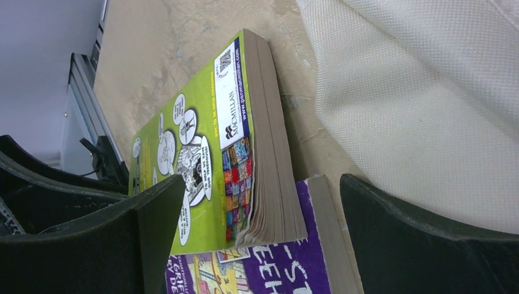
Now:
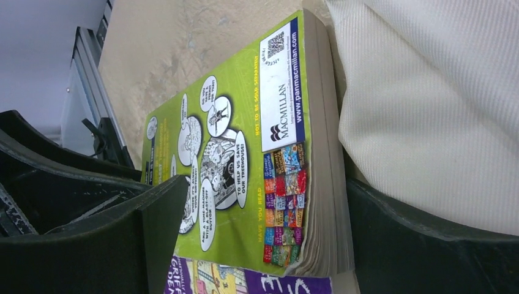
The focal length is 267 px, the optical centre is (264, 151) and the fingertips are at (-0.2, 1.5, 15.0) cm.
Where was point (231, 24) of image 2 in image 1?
[213, 30]
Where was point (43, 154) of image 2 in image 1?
[36, 172]
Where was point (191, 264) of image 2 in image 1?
[192, 266]
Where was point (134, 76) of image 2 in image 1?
[128, 92]
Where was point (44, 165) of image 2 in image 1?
[40, 180]
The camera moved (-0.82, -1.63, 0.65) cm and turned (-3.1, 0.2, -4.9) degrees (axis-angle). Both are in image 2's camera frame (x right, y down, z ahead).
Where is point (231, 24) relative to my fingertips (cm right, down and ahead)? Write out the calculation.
Same point in image 1: (213, 30)
Lens distortion: small
With the camera's turn undone = (213, 30) rotated by (3.1, -0.2, 4.9) degrees = (222, 8)
Disparity in y = 8 - 24 = -16 px
Pixels from centre = 8 - 151 = -143 px
Depth = (focal length × move down - pixels from centre × move ahead) / disparity = (267 × (-1.63) - (-143) × 0.65) / (-16) = (-435.21 - (-92.95)) / (-16) = -342.26 / (-16) = 21.4 cm
Right of the camera = (x - centre x) × depth / focal length = (231 - 264) × 21.4 / 267 = -2.6 cm
Down from the camera = (y - centre y) × depth / focal length = (24 - 151) × 21.4 / 267 = -10.2 cm
Offset = (right, down, depth) - fingertips = (-2.6, -10.2, 21.4) - (-0.2, 1.5, 15.0) = (-2.4, -11.7, 6.4) cm
If I closed now, would that point be between the fingertips? no
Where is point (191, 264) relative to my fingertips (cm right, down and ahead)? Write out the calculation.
Same point in image 1: (192, 266)
Lens distortion: small
With the camera's turn undone = (192, 266) rotated by (3.1, -0.2, 4.9) degrees = (184, 243)
Disparity in y = 243 - 264 = -21 px
Pixels from centre = 243 - 151 = 92 px
Depth = (focal length × move down - pixels from centre × move ahead) / disparity = (267 × (-1.63) - 92 × 0.65) / (-21) = (-435.21 - 59.8) / (-21) = -495.01 / (-21) = 23.6 cm
Right of the camera = (x - centre x) × depth / focal length = (191 - 264) × 23.6 / 267 = -6.5 cm
Down from the camera = (y - centre y) × depth / focal length = (264 - 151) × 23.6 / 267 = 10.0 cm
Offset = (right, down, depth) - fingertips = (-6.5, 10.0, 23.6) - (-0.2, 1.5, 15.0) = (-6.3, 8.5, 8.6) cm
If I closed now, would that point be between the fingertips? no
